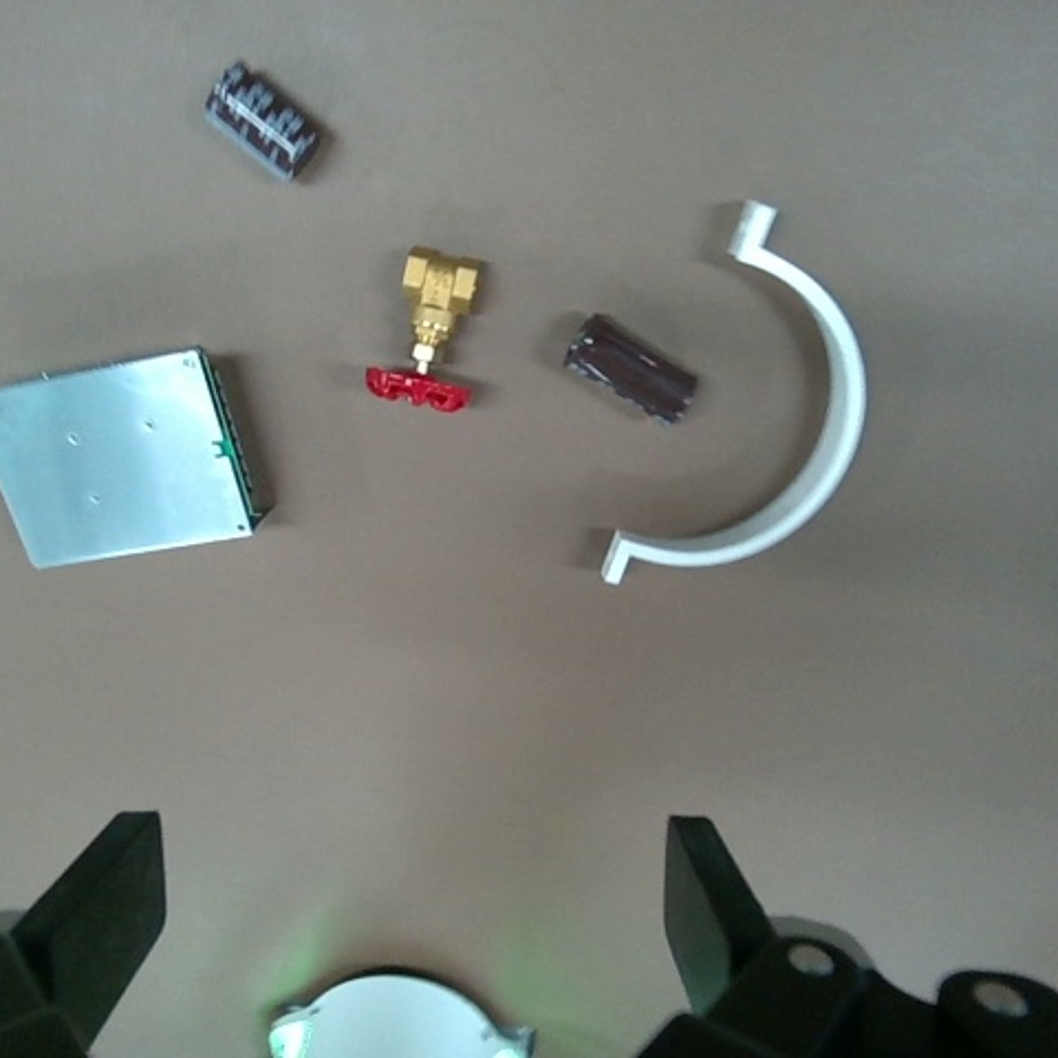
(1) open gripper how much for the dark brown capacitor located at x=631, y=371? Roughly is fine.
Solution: 3 centimeters, roughly.
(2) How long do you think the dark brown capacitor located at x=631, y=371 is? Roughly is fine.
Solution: About 6 centimeters.
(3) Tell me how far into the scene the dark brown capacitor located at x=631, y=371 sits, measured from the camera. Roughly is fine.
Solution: Close to 42 centimeters.
